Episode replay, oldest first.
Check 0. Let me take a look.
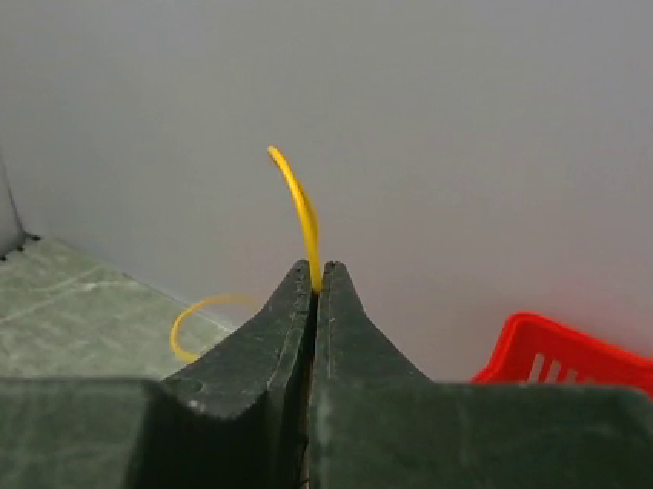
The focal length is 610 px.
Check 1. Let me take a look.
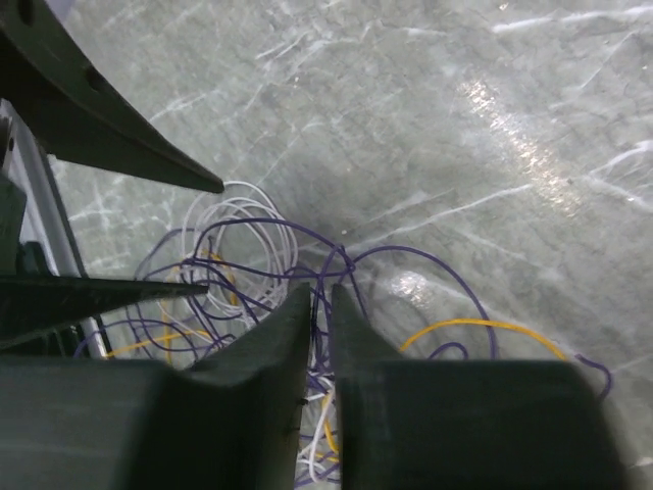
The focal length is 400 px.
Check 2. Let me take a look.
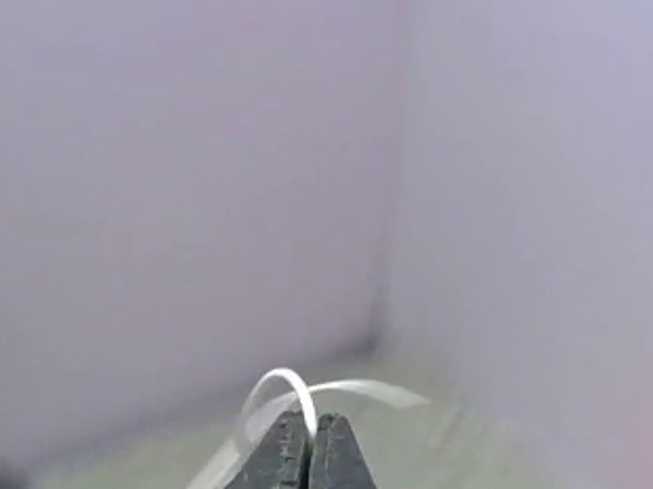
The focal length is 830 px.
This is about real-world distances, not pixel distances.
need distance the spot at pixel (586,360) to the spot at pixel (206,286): 395 millimetres
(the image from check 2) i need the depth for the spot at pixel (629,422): 761 millimetres
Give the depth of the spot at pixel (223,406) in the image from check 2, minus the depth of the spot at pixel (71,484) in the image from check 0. 936 millimetres
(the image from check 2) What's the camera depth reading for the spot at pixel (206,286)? 880 millimetres
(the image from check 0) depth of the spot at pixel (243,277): 767 millimetres
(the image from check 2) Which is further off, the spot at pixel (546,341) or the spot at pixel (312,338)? the spot at pixel (312,338)
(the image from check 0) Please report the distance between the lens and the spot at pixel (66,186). 839 millimetres
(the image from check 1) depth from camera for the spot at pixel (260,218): 262 millimetres
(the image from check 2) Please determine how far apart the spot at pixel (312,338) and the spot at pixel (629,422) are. 397 millimetres
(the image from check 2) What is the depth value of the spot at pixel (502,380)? 905 millimetres
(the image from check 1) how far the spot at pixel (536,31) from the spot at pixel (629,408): 170 millimetres
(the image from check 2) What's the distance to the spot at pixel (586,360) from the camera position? 787 millimetres
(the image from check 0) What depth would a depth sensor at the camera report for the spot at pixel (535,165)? 491 millimetres
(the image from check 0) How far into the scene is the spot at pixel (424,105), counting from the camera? 509 millimetres
